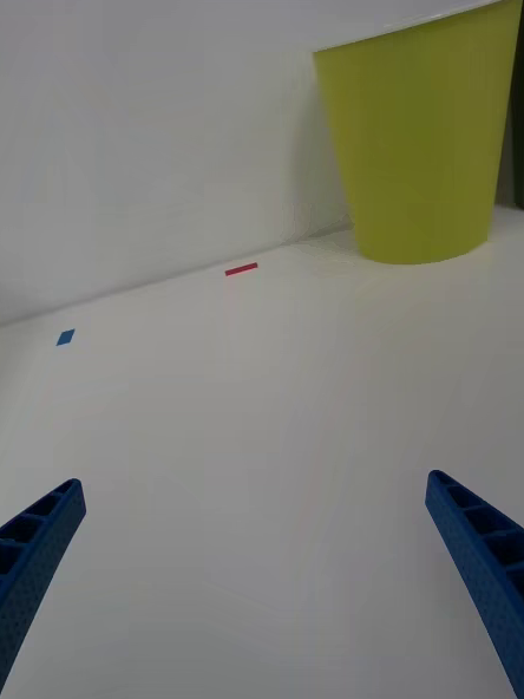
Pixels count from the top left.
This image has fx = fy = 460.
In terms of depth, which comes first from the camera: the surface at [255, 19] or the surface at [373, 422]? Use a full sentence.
Of the surface at [255, 19] and the surface at [373, 422], the camera is closer to the surface at [373, 422].
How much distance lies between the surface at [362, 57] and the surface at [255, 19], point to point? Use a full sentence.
The distance of the surface at [362, 57] from the surface at [255, 19] is about 0.188 m.
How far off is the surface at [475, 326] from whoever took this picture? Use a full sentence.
The camera depth at the surface at [475, 326] is 0.401 m.
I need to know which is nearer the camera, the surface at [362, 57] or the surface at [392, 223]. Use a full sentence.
The surface at [362, 57] and the surface at [392, 223] differ in depth, and the closer of them is the surface at [362, 57].
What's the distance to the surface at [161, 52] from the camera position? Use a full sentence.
Measured from the camera, the surface at [161, 52] is 0.532 m away.
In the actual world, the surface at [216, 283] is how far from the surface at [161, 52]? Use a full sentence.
In the real scene, the surface at [216, 283] and the surface at [161, 52] are separated by 0.273 m, point to point.
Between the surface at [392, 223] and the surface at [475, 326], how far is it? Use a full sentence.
The distance of the surface at [475, 326] from the surface at [392, 223] is about 0.168 m.
